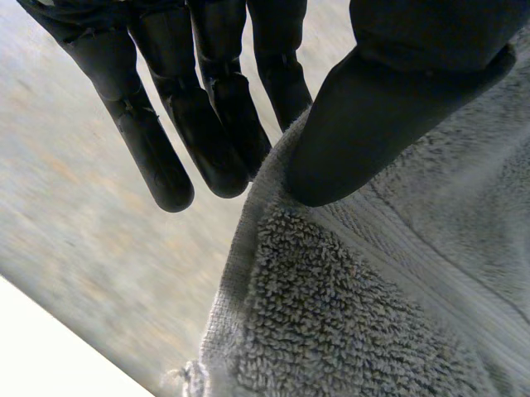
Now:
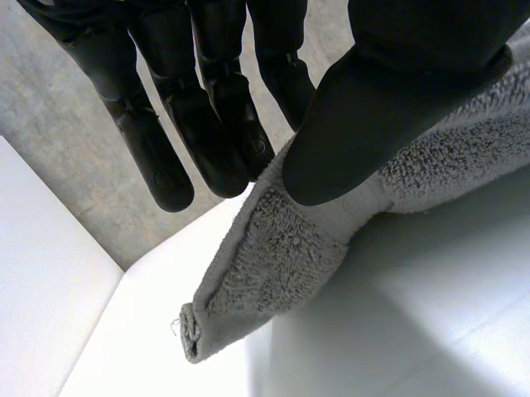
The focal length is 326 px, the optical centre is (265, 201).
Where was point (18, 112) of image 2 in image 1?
[93, 314]
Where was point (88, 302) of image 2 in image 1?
out of view
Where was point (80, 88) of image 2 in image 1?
[141, 279]
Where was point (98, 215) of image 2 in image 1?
[173, 385]
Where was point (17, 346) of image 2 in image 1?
out of view
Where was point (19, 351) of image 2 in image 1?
out of view
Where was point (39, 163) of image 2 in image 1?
[115, 353]
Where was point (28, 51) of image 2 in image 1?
[96, 263]
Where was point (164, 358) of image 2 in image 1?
out of view
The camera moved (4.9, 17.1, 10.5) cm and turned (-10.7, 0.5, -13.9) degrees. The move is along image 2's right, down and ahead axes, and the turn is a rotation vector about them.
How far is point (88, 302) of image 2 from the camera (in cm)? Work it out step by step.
Same point in image 1: out of view, so can't triangulate
Depth: about 48.8 cm
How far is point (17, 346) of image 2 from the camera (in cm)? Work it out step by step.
Same point in image 1: out of view, so can't triangulate
Depth: about 35.0 cm
